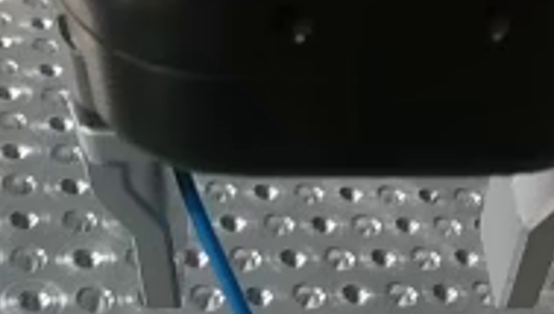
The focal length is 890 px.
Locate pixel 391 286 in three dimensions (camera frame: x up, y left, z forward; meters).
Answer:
(-0.036, -0.032, 0.247)

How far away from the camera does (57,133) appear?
0.854 feet

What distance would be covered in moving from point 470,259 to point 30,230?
12.9cm

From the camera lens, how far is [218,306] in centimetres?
22.2

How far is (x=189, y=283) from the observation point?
8.87 inches

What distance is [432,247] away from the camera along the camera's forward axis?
265 mm

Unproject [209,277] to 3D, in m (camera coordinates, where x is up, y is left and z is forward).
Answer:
(-0.031, 0.018, 0.229)

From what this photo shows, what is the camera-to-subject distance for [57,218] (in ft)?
0.759

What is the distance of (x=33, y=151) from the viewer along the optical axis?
0.826 feet

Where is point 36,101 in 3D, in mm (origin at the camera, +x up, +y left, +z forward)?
(17, 72, 270)

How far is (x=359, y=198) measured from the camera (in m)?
0.275

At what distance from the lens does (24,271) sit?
21.3 centimetres

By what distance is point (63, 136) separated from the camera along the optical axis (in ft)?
0.851
